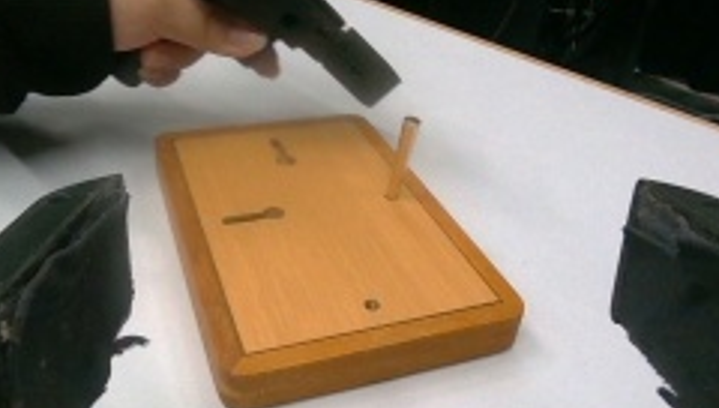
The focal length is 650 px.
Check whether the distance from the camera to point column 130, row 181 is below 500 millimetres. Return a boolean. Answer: true
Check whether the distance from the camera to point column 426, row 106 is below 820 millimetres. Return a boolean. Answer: true
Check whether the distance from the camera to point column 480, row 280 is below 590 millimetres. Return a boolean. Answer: true
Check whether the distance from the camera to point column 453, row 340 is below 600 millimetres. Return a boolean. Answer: true
